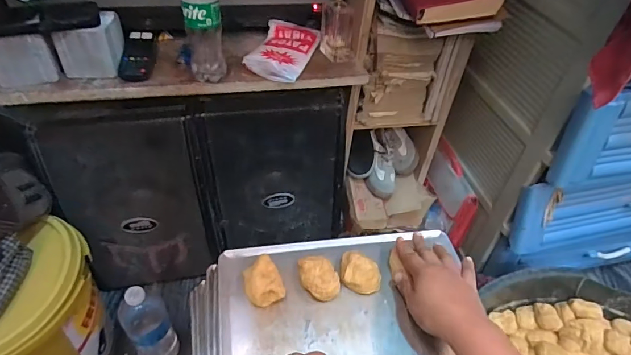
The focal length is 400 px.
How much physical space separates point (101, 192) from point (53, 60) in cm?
25.7

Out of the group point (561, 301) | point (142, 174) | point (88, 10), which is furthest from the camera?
point (561, 301)

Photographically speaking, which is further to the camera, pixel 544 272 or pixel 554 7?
pixel 544 272

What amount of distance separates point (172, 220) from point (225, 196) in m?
0.121

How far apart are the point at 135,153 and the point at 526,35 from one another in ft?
2.429

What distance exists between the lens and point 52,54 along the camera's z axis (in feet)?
1.905

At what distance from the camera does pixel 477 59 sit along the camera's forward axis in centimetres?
85.0

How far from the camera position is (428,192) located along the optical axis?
1032 millimetres

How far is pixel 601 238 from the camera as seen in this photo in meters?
0.918

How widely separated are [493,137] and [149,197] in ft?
2.369

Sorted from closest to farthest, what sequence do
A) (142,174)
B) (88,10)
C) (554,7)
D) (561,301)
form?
(88,10) < (554,7) < (142,174) < (561,301)

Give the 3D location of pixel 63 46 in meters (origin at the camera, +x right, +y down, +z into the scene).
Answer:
(-0.370, -0.192, 0.582)

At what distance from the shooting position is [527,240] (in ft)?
2.717

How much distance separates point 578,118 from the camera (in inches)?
24.62

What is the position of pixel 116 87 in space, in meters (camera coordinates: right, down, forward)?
(-0.303, -0.136, 0.604)

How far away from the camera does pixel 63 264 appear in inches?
25.23

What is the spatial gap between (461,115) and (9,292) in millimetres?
951

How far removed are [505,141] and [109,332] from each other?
92.0cm

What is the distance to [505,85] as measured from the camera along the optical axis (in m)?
0.789

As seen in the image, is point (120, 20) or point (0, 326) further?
point (120, 20)

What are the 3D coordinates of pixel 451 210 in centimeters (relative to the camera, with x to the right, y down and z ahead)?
(33.1, 8.1, 96.9)

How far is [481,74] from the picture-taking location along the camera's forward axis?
33.22 inches
